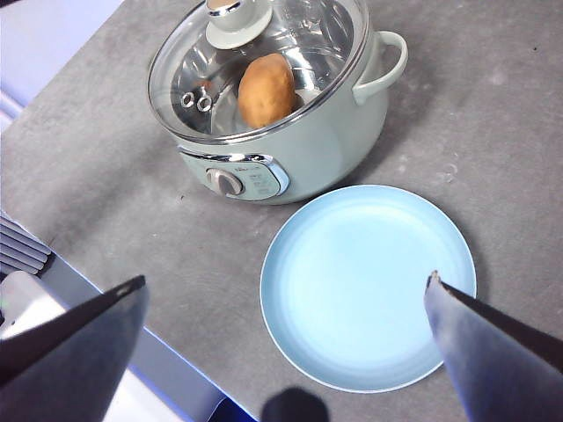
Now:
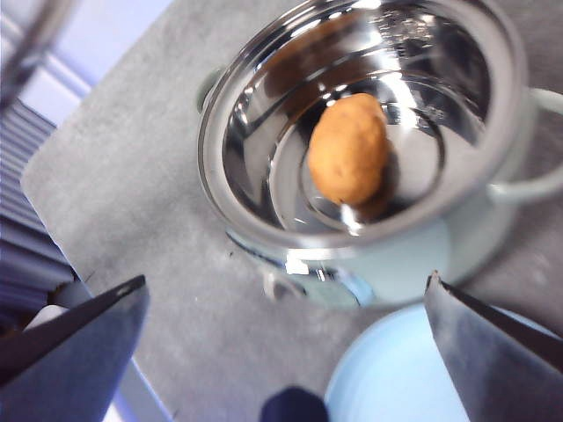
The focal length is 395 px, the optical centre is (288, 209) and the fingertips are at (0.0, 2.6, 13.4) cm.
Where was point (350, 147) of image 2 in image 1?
[267, 85]
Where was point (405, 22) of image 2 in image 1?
[298, 4]
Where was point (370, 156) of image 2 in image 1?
[282, 92]
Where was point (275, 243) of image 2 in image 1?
[217, 140]
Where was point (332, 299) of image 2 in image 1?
[262, 188]
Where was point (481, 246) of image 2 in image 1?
[361, 145]
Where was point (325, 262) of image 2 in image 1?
[255, 150]
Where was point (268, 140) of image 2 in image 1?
[209, 95]
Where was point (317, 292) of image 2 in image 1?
[250, 182]
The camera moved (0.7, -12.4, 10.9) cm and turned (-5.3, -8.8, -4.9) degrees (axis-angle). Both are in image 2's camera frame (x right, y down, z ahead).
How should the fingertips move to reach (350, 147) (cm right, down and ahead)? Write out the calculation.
Same point in image 1: (267, 85)
Lens distortion: small
With the camera's turn undone = (267, 85) rotated by (5.3, 8.8, 4.9) degrees = (341, 44)
Parallax in y = 44 - 147 = -103 px
Pixels from centre = 44 - 209 = -165 px
Depth = (focal length * move down - pixels from centre * move ahead) / parallax = (395 * (-12.4) - (-165) * 10.9) / (-103) = (-4898 - (-1798.5)) / (-103) = -3099.5 / (-103) = 30.1 cm
Right of the camera = (x - centre x) * depth / focal length = (350 - 288) * 30.1 / 395 = 4.7 cm
Down from the camera = (y - centre y) * depth / focal length = (147 - 209) * 30.1 / 395 = -4.7 cm
From the fingertips = (right, down, depth) - fingertips = (4.7, -4.7, 30.1) - (0.0, 2.6, 13.4) = (4.7, -7.3, 16.7) cm
Would the fingertips close on that exact spot? no
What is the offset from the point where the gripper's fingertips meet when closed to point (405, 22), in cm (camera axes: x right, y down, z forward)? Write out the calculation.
Same point in image 1: (298, 4)
Lens distortion: small
With the camera's turn undone = (298, 4) rotated by (5.3, 8.8, 4.9) degrees = (382, -45)
Parallax in y = -45 - 22 = -67 px
Pixels from centre = -45 - 209 = -254 px
Depth = (focal length * move down - pixels from centre * move ahead) / parallax = (395 * (-12.4) - (-254) * 10.9) / (-67) = (-4898 - (-2768.6)) / (-67) = -2129.4 / (-67) = 31.8 cm
Right of the camera = (x - centre x) * depth / focal length = (405 - 288) * 31.8 / 395 = 9.4 cm
Down from the camera = (y - centre y) * depth / focal length = (22 - 209) * 31.8 / 395 = -15.1 cm
From the fingertips = (right, down, depth) - fingertips = (9.4, -15.1, 31.8) - (0.0, 2.6, 13.4) = (9.4, -17.7, 18.4) cm
Would the fingertips close on that exact spot? no
